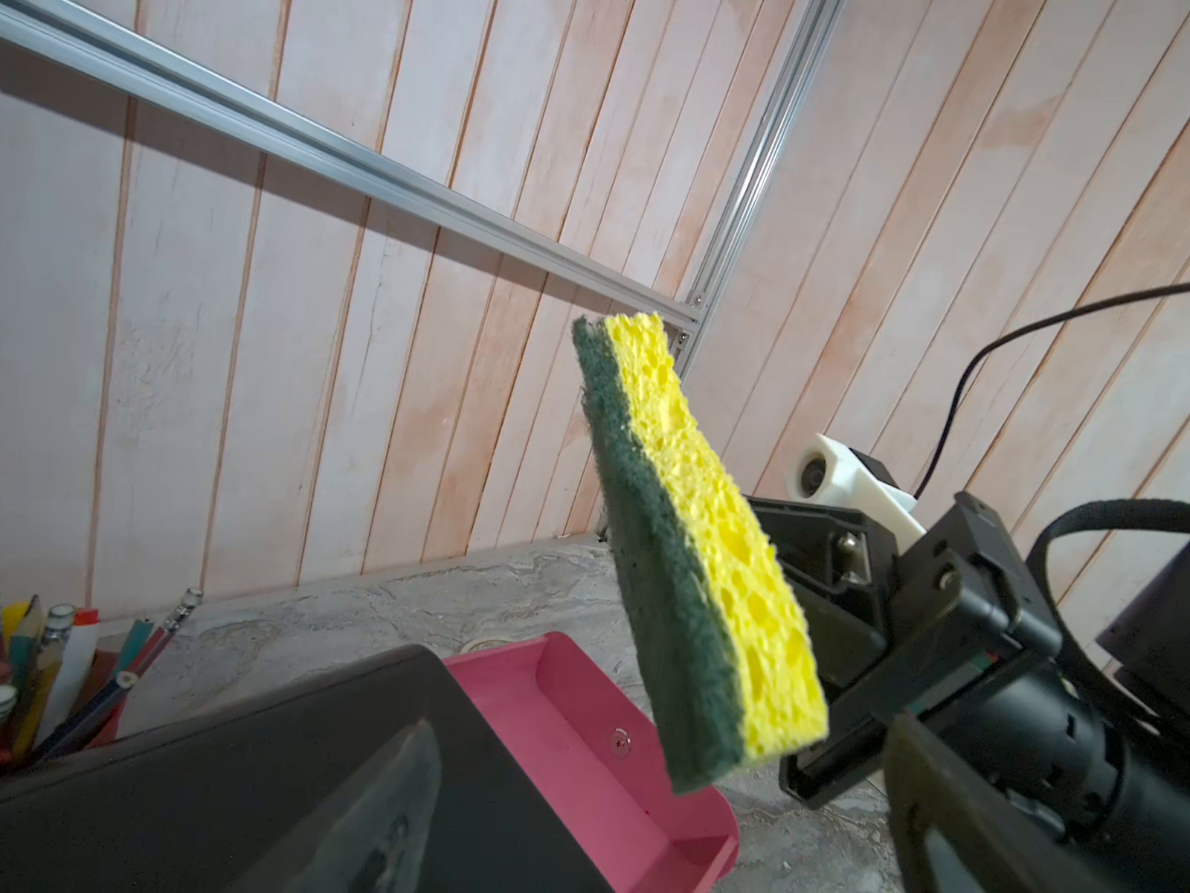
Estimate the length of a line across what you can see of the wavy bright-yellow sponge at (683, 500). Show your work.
Physical size ~ 8.7 cm
Opposite edges: (633, 316), (754, 761)
Size in the image = sqrt((754 - 633)**2 + (761 - 316)**2) = 461 px
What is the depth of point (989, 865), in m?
0.065
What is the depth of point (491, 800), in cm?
19.9
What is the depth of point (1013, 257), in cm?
58.5
